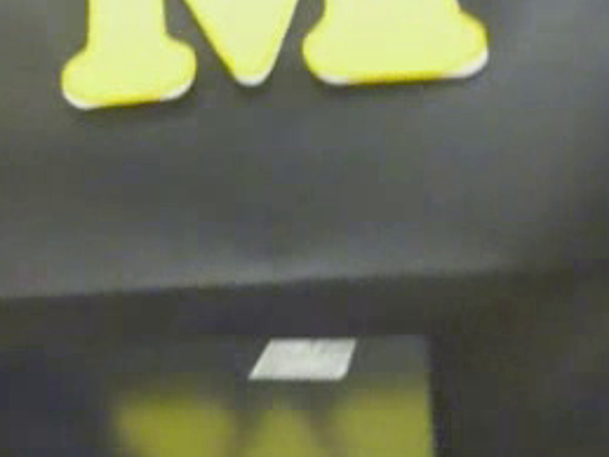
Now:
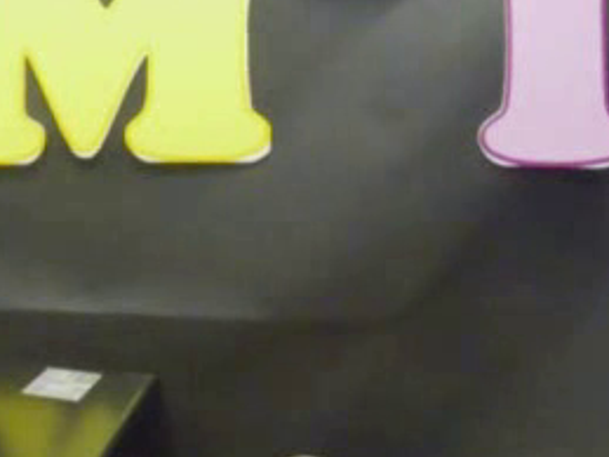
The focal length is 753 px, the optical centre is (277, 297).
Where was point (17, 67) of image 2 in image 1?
out of view
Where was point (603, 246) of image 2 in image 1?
out of view
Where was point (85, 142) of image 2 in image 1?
[251, 63]
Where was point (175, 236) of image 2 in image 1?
[373, 176]
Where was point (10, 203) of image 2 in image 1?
[152, 154]
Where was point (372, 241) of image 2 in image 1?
out of view
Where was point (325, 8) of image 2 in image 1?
out of view
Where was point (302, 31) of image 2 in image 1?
out of view
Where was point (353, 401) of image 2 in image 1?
out of view
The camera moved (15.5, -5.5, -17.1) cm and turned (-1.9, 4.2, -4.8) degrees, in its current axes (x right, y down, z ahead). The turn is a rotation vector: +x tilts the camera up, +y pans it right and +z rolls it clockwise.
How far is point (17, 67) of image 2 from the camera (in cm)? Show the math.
Same point in image 1: out of view, so can't triangulate
Depth by eye ≈ 73.3 cm
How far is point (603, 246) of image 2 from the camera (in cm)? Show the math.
Same point in image 1: out of view, so can't triangulate
Depth by eye ≈ 72.9 cm
